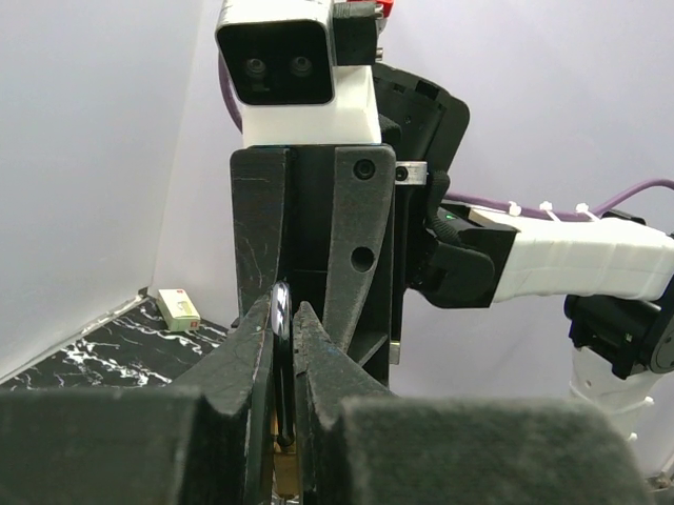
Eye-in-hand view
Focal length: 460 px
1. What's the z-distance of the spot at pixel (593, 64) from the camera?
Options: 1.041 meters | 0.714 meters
0.714 meters
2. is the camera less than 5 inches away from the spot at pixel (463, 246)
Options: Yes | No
No
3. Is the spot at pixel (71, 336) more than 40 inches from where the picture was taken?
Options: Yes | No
No
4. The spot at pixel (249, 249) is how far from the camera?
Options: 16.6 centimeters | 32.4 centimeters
16.6 centimeters
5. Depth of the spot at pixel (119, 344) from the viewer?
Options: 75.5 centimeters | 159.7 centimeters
75.5 centimeters
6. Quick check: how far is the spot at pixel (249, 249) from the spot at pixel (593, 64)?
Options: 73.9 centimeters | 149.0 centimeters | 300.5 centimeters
73.9 centimeters
